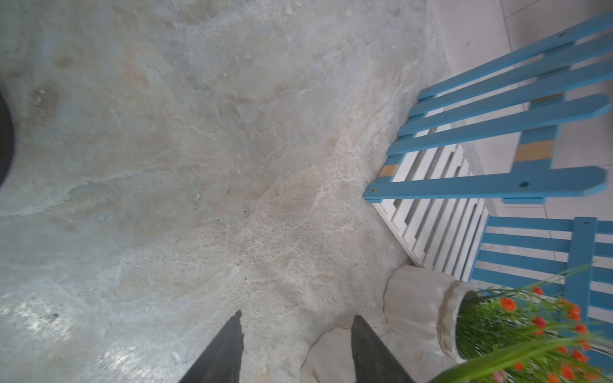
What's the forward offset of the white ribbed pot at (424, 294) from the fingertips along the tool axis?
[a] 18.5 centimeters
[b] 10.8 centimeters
[b] 10.8 centimeters
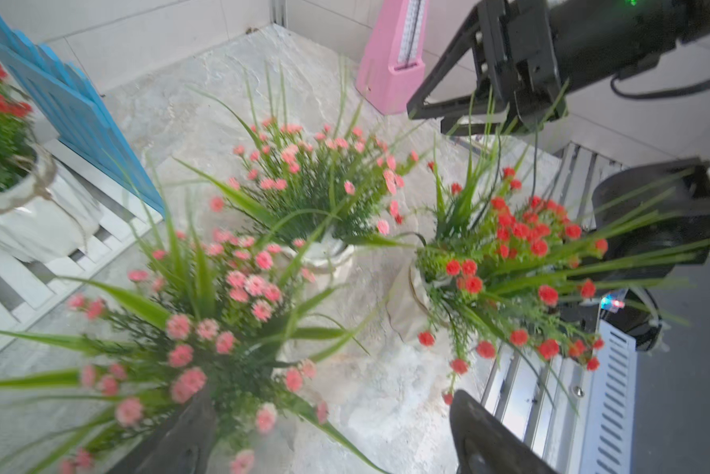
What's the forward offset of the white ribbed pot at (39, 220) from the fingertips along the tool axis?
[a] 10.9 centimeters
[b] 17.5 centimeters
[b] 17.5 centimeters
